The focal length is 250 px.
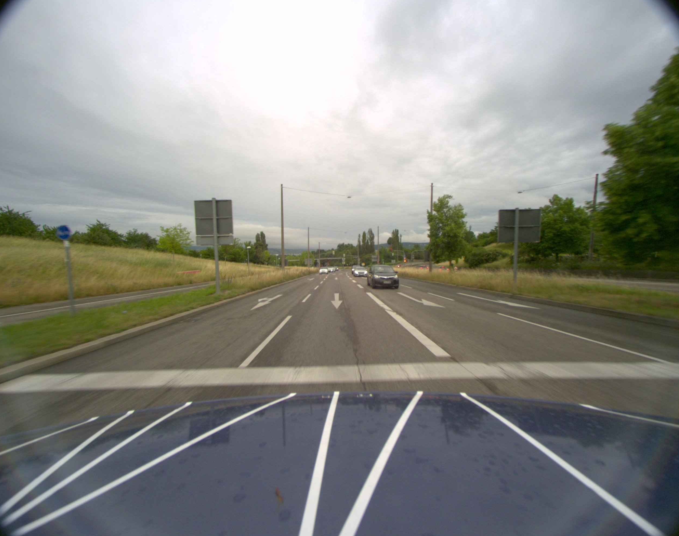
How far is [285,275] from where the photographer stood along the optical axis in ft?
90.8

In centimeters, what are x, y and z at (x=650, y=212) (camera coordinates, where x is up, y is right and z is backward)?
(171, 963, -773)

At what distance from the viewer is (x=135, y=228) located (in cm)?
7137

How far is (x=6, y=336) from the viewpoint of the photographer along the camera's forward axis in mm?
5545

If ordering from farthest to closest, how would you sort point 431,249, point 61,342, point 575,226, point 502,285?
point 575,226
point 431,249
point 502,285
point 61,342

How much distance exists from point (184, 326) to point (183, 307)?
229 cm

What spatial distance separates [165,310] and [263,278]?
41.2 ft

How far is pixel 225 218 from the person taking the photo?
12.7 metres

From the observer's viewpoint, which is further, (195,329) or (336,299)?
(336,299)

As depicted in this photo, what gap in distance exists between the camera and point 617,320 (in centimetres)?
738

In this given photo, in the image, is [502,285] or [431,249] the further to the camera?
[431,249]

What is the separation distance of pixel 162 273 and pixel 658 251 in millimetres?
26945

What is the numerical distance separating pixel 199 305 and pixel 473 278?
16766mm

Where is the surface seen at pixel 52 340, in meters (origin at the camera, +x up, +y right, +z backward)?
(-1.58, -6.23, -5.29)

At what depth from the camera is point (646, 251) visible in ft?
27.4

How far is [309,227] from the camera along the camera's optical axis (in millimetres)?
64280

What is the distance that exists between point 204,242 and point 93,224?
75.9 meters

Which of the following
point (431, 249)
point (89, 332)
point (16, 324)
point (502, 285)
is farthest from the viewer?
point (431, 249)

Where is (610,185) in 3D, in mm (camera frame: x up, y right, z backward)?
(2948, 9651, -8872)

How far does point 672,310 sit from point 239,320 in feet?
46.2

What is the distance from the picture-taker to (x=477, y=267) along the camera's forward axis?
54774 millimetres

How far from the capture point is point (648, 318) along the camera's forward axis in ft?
23.5

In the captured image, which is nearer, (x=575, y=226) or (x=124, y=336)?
(x=124, y=336)
